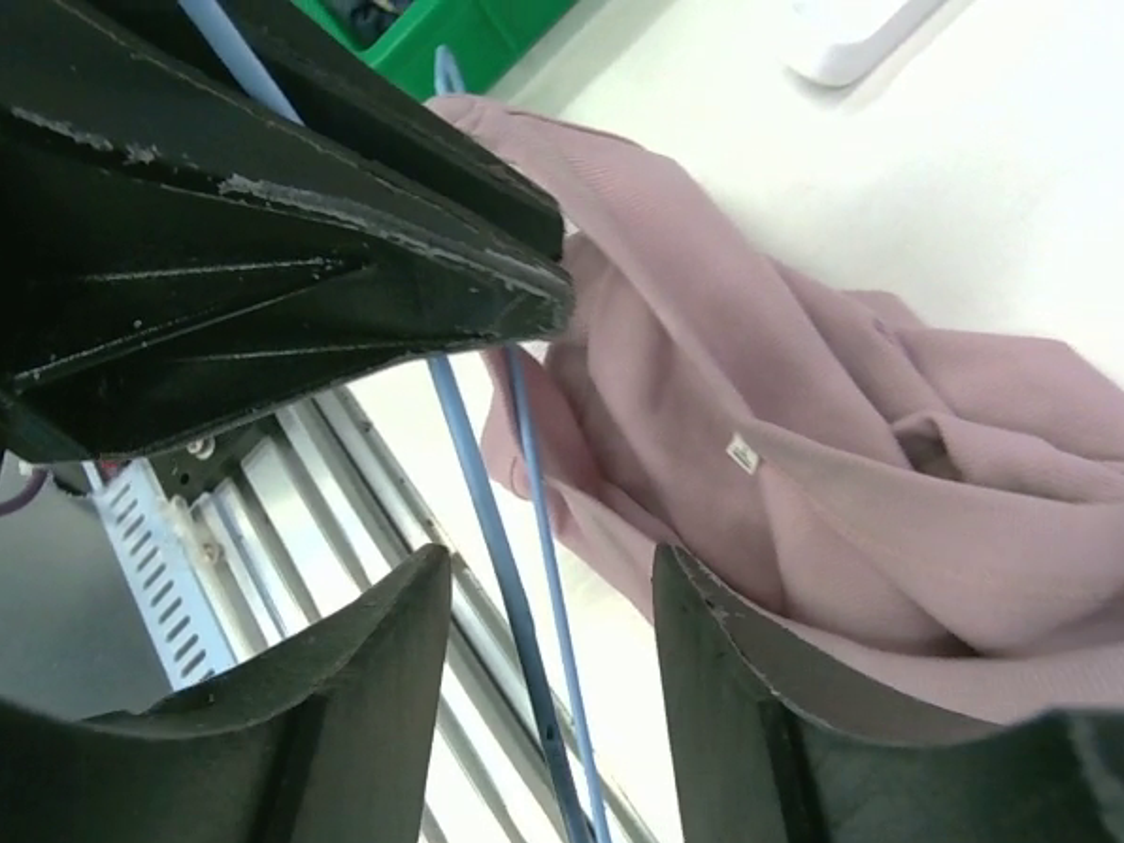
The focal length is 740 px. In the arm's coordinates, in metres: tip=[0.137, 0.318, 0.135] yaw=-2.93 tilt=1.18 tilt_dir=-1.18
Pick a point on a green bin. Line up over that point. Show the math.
Green bin: pixel (487, 33)
Spot straight below the gripper: (551, 559)
Offset right in the image ≈ -0.073 m
Offset up in the image ≈ 0.243 m
Image right, in the arm's axes = (cos(yaw), sin(yaw)) = (cos(-2.93), sin(-2.93)) = (-0.978, -0.210)
Image up, in the arm's axes = (-sin(yaw), cos(yaw)) = (0.210, -0.978)
Move = offset right × image right + offset up × image up = -0.073 × (-0.978, -0.210) + 0.243 × (0.210, -0.978) = (0.122, -0.222) m
Goal = tip + move = (0.137, 0.318) + (0.122, -0.222) = (0.259, 0.096) m
Length of the move = √(0.122² + (-0.222)²) = 0.253 m
Lined up to begin with (within 0.02 m)? 0.253 ≥ 0.02, so no
